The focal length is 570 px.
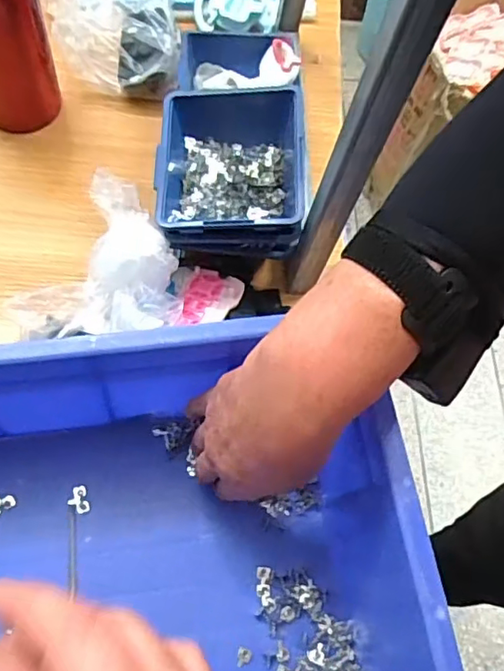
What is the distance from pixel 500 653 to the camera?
1195 mm

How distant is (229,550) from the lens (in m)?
0.45

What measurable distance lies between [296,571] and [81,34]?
59.7cm

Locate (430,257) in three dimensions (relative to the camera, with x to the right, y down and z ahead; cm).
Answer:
(8.4, -3.6, 28.3)

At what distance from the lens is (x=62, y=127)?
636mm

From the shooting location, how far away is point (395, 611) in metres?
0.43

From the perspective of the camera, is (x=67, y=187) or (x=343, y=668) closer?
(x=343, y=668)

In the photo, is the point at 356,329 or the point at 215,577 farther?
the point at 215,577

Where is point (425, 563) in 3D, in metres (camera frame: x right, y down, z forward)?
(0.098, 0.131, 0.321)

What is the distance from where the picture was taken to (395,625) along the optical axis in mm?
425

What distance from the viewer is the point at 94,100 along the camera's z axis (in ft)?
2.15

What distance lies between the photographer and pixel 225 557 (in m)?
0.45

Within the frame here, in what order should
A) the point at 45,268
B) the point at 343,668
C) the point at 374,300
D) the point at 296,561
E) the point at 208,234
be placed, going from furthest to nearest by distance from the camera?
1. the point at 45,268
2. the point at 208,234
3. the point at 296,561
4. the point at 343,668
5. the point at 374,300

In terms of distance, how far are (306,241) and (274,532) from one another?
0.838ft

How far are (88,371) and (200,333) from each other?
0.08 meters

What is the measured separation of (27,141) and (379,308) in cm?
50.0

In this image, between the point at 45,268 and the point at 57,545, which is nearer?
the point at 57,545

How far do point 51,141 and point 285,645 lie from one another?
55.4 cm

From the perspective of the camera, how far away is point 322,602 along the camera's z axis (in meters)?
0.44

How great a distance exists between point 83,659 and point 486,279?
0.24 metres

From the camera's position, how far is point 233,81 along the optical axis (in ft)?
2.17

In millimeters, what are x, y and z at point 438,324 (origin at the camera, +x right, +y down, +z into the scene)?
(93, -4, 295)

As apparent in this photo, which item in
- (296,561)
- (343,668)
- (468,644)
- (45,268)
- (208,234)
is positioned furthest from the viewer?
(468,644)
